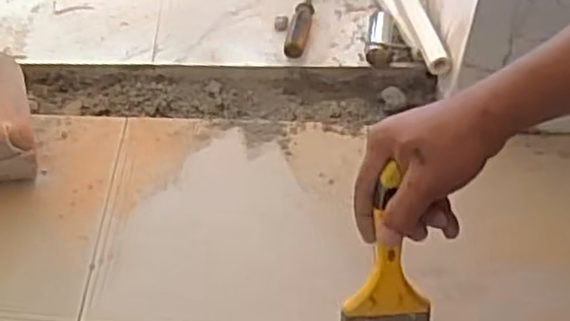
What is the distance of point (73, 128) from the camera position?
0.870 metres

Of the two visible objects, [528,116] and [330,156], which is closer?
[528,116]

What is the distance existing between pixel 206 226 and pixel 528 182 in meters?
0.362

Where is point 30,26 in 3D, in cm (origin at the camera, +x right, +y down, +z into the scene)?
(-34.6, -18.3, 95.1)

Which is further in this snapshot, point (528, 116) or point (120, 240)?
point (120, 240)

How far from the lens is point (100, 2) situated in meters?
0.987

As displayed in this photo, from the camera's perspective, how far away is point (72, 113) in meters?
0.902

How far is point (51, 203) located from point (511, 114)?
1.659 ft

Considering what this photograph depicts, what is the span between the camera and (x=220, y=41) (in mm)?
934

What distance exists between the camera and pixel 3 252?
0.743 meters

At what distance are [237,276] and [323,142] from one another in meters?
0.208

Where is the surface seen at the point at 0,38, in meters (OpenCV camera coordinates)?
(-0.379, -0.163, 0.925)

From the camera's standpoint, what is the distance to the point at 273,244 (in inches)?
30.61

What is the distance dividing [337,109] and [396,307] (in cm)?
34.5

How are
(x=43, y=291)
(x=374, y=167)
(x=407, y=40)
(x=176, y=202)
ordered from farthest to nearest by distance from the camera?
(x=407, y=40) → (x=176, y=202) → (x=43, y=291) → (x=374, y=167)

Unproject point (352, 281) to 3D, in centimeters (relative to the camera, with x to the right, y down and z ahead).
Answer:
(6.9, 12.5, 75.0)

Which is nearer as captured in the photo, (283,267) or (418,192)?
(418,192)

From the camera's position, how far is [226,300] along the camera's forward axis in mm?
724

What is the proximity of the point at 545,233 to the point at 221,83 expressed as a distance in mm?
412

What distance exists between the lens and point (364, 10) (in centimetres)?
96.9

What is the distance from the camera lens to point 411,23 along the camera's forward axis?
35.64 inches

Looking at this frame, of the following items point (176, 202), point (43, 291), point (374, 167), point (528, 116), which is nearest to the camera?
point (528, 116)

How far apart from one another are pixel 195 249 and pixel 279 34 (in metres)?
0.331
